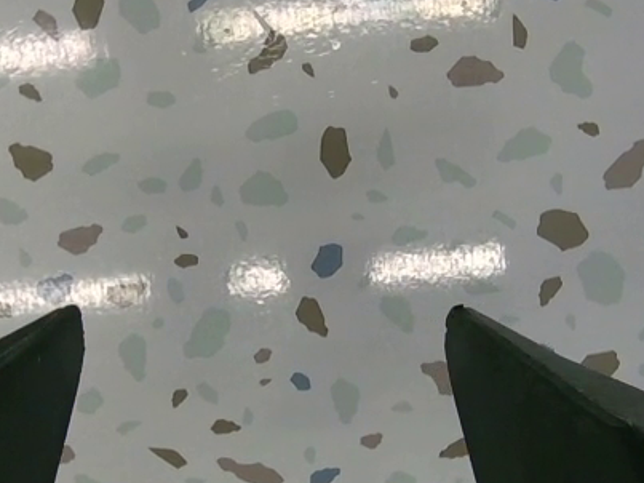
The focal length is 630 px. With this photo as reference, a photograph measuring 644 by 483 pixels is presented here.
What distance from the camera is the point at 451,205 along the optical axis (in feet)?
0.86

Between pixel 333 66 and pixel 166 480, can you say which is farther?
pixel 166 480

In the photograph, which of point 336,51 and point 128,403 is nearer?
point 336,51

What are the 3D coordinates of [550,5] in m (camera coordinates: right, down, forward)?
(0.086, -0.089, 0.245)

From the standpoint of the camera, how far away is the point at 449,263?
0.27 meters

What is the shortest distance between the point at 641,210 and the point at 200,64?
18.6cm

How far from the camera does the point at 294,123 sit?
0.25m

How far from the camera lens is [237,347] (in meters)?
0.28

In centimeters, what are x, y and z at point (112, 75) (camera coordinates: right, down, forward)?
(-8.5, -6.7, 24.9)

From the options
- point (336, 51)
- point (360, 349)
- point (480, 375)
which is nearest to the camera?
point (480, 375)

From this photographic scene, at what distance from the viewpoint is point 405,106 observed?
0.25 m

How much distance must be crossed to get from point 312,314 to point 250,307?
0.03m

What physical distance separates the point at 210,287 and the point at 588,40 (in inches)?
7.06

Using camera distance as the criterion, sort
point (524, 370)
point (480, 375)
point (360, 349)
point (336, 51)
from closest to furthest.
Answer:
point (524, 370) → point (480, 375) → point (336, 51) → point (360, 349)

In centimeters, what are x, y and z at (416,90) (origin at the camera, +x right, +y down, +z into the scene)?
(3.7, -5.9, 25.2)

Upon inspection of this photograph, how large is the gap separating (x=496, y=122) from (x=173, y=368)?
172 millimetres

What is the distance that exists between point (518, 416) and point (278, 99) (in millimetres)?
173

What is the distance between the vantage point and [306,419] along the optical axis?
0.929 feet

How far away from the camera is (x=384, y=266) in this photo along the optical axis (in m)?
0.27

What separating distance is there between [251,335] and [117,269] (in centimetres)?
6.5

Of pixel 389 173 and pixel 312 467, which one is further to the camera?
pixel 312 467

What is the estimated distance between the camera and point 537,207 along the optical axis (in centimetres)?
26.2

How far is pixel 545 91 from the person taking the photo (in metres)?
0.25
